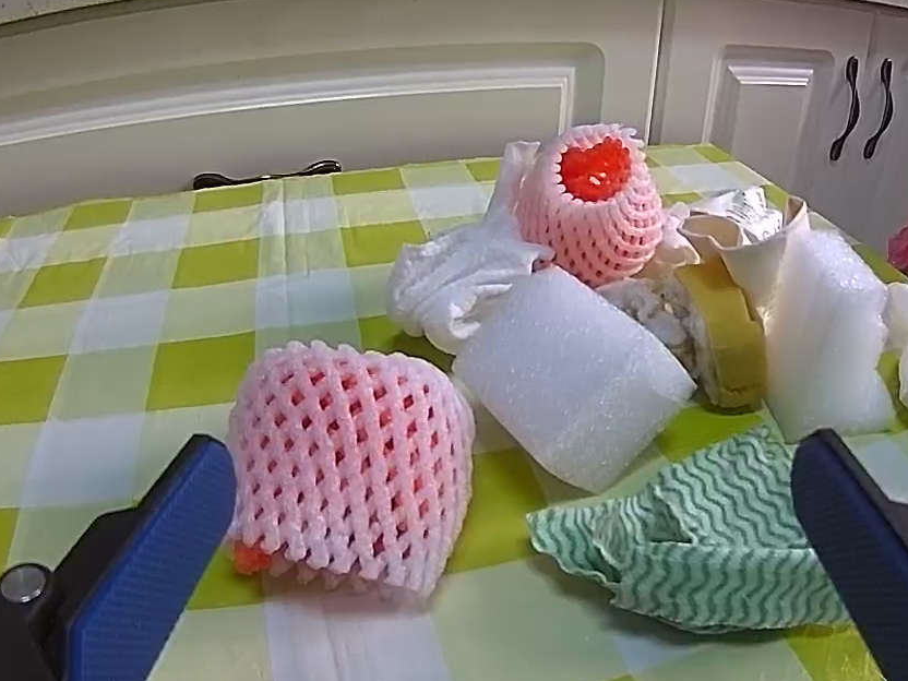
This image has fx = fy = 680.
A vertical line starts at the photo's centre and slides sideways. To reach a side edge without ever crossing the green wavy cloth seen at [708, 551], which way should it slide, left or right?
left
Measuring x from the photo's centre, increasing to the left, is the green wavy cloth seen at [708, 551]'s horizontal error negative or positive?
negative
